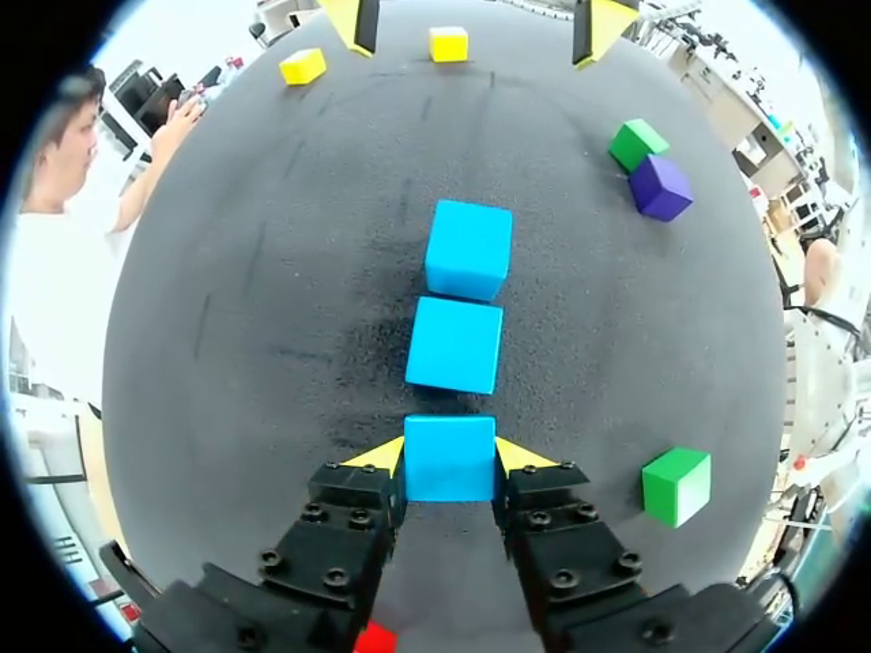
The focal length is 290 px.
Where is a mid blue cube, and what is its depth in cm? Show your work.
Position in the image: (455, 347)
Opposite edges: (448, 390), (462, 302)
Size in pixels = sqrt((462 - 448)^2 + (390 - 302)^2) = 89 px
Physical size ≈ 3.1 cm
Distance from the camera = focal length * physical size / size in pixels = 290 * 3.1 / 89 = 10.1 cm
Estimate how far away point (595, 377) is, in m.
0.125
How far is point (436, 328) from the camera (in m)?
0.098
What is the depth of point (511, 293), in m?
0.132
